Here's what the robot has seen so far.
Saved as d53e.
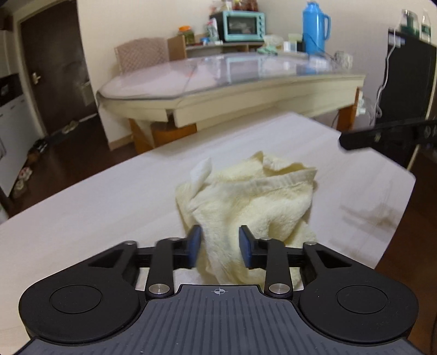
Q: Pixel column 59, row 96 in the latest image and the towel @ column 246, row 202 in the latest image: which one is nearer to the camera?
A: towel @ column 246, row 202 in the latest image
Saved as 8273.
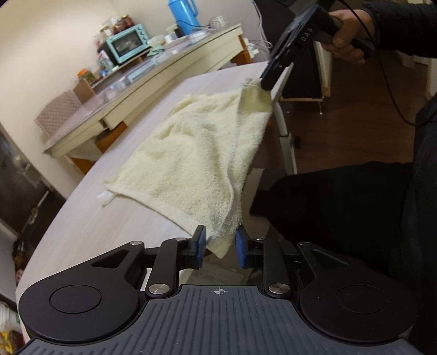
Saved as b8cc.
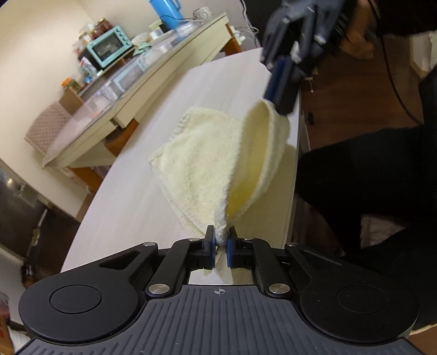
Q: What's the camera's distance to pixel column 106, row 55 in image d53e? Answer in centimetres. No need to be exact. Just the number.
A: 125
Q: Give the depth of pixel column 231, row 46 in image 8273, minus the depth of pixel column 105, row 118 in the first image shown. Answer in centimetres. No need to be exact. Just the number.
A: -73
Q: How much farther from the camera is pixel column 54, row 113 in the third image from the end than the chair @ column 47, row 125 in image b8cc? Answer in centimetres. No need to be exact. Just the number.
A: 108
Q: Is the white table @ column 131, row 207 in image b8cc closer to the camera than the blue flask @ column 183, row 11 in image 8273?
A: Yes.
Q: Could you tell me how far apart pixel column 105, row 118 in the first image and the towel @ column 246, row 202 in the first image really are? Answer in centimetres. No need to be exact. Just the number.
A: 181
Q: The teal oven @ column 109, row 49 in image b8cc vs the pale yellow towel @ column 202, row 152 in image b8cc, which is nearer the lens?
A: pale yellow towel
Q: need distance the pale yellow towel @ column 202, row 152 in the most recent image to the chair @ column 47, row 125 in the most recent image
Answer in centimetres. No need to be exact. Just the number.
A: 165
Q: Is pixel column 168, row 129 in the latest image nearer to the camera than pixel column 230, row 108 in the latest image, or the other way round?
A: pixel column 230, row 108 in the latest image
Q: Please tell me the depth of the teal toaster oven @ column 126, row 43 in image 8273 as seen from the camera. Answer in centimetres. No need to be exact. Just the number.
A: 146
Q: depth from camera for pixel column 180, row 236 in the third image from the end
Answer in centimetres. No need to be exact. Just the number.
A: 22
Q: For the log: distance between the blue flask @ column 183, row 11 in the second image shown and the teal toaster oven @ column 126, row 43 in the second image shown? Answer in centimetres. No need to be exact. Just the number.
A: 93
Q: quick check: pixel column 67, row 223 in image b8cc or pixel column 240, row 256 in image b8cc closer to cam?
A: pixel column 240, row 256 in image b8cc
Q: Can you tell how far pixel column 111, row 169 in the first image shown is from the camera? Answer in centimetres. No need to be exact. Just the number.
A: 35
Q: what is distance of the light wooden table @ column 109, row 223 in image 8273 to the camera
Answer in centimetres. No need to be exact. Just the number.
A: 25
